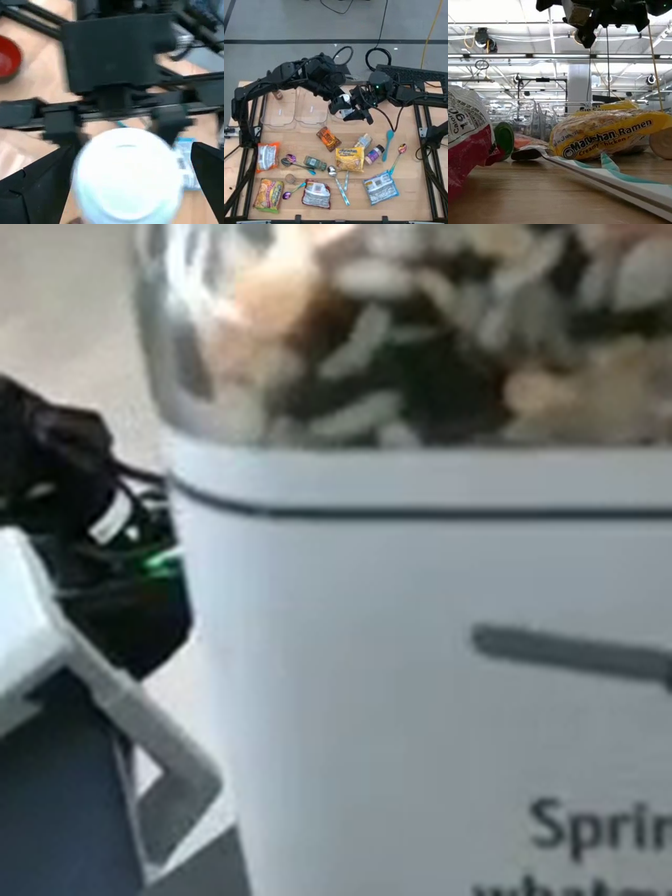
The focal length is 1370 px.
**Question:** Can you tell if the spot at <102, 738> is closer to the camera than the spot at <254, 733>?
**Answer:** no

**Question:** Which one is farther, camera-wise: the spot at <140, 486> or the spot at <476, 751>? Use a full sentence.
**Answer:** Between the spot at <140, 486> and the spot at <476, 751>, the one lying at greater depth is the spot at <140, 486>.

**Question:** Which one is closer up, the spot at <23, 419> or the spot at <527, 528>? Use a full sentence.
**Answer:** Looking at the spot at <23, 419> and the spot at <527, 528>, the camera sits closer to the spot at <527, 528>.

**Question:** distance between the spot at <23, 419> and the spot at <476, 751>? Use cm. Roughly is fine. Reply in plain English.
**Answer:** Straight-line distance, the spot at <23, 419> to the spot at <476, 751>: 82 centimetres.

